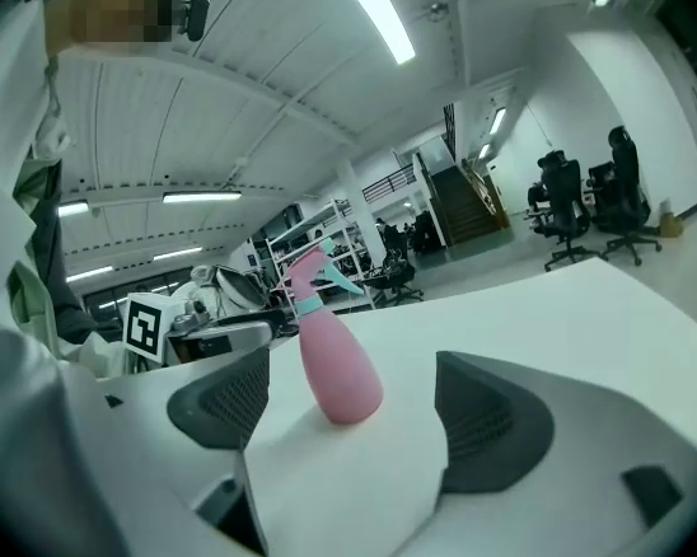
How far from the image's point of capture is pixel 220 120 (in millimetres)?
1494

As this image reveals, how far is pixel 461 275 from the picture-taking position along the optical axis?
8.779 ft

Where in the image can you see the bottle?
[337, 366]

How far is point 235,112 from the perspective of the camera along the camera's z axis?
4.892 ft

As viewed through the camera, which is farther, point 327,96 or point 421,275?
point 421,275

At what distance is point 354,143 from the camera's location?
268.2 centimetres

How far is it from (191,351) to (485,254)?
312.7 cm

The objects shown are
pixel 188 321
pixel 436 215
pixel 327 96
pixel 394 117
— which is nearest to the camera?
pixel 188 321

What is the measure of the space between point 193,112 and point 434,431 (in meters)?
2.70

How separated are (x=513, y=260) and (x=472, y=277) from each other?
644 mm

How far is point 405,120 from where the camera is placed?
237.6 centimetres

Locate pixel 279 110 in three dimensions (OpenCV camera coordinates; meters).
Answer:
(-0.755, -1.802, 1.557)

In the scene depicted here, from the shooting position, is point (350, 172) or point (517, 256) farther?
point (350, 172)

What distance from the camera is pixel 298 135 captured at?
229.9 centimetres

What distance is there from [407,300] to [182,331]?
8.840 feet

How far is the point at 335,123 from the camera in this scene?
7.620ft

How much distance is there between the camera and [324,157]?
122.65 inches

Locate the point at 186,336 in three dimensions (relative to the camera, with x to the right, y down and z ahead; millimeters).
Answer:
(-175, 66, 169)
